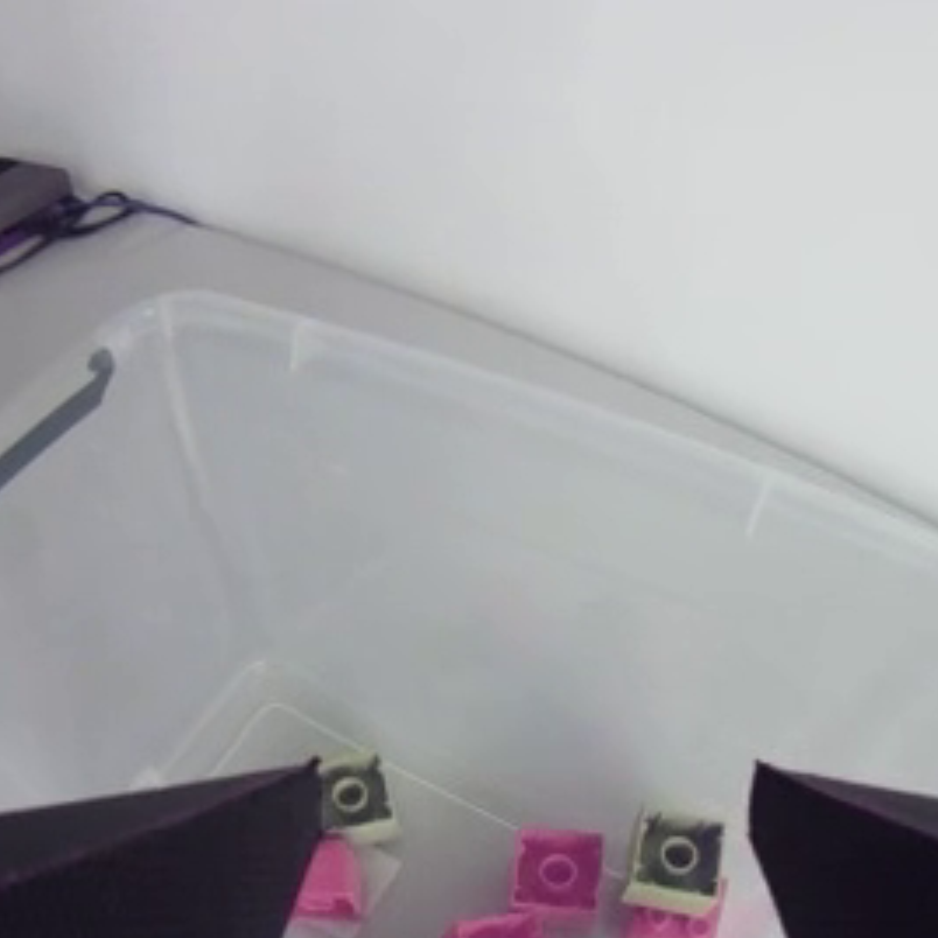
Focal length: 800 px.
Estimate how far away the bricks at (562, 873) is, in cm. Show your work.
Actual size ≈ 3.2 cm
Edge pixels: (512, 873), (600, 873)
Size in pixels = 600 − 512 = 88 px
Depth = focal length × actual size / size in pixels = 800 × 3.2 / 88 = 29.1 cm
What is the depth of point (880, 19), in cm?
28.6
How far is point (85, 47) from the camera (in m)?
0.604
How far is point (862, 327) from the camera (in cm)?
40.6
